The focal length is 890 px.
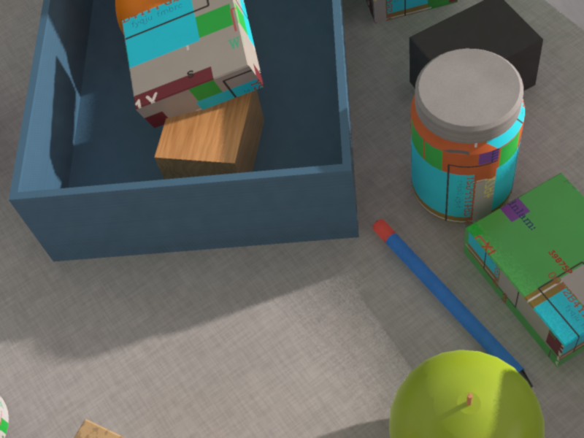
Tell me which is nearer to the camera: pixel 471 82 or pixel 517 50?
pixel 471 82

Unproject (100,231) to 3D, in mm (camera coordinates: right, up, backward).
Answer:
(-119, -8, -549)

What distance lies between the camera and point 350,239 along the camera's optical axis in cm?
56.1

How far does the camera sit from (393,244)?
54.6cm

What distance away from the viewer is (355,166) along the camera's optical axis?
59.0cm

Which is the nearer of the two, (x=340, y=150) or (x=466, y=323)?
(x=466, y=323)

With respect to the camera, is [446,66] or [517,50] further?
[517,50]

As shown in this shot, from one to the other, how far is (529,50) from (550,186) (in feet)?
0.323

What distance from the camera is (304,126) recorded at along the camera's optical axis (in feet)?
1.997

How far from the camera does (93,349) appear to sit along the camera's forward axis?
0.543 metres

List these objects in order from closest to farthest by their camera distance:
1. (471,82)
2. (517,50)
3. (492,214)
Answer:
(471,82) < (492,214) < (517,50)

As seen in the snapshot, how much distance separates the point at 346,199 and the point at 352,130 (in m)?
0.096

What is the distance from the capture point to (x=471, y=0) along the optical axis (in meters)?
0.655

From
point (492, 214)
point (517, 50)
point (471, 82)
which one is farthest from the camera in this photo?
point (517, 50)

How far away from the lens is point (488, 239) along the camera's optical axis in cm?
51.4

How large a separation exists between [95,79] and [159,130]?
0.074 m

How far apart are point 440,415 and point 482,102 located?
170mm

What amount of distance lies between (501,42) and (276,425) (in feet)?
0.917

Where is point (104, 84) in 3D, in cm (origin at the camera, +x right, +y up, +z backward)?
(-13.8, 9.9, -65.1)

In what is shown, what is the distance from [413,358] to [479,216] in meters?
0.099

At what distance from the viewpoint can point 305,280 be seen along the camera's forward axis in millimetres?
550

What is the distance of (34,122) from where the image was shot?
554mm

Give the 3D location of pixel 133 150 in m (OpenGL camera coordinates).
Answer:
(-0.110, 0.047, -0.616)
